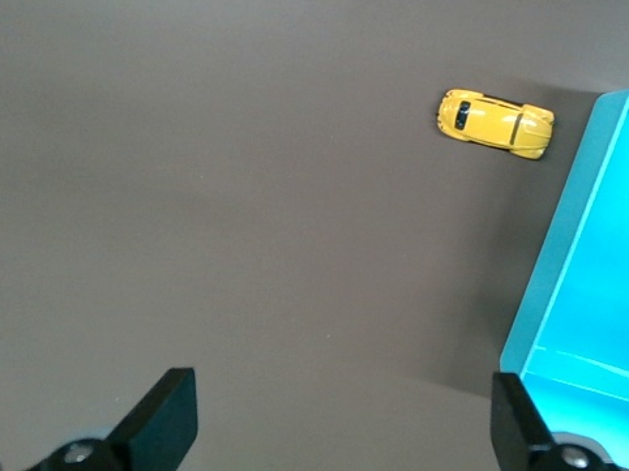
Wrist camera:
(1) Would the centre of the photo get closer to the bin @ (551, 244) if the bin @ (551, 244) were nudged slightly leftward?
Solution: Yes.
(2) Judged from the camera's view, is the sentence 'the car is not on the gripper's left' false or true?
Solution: True.
